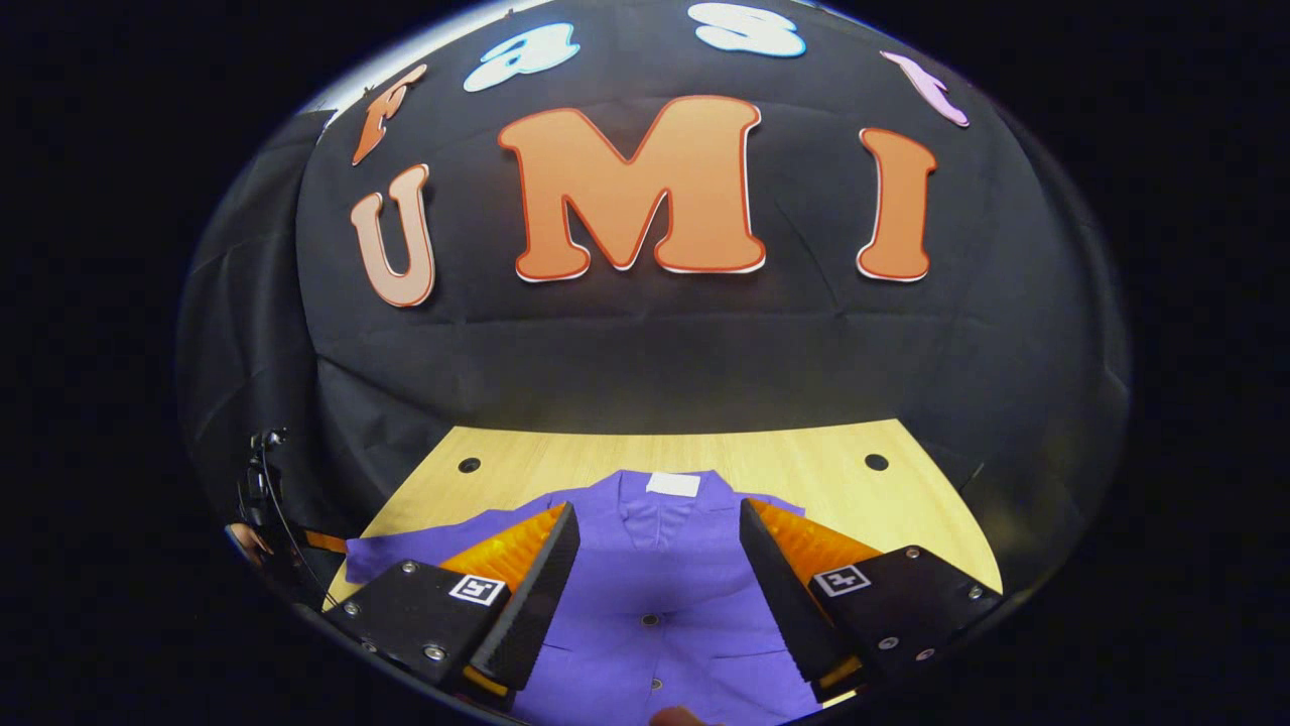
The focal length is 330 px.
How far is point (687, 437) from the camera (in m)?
0.662
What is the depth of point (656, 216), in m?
0.377
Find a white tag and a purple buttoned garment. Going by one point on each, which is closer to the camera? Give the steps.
White tag: at (678, 485), depth ~ 51.6 cm
Purple buttoned garment: at (651, 532), depth ~ 42.6 cm
Comparison: 42.6 < 51.6
Closer to the camera: purple buttoned garment
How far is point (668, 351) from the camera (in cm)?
52.4
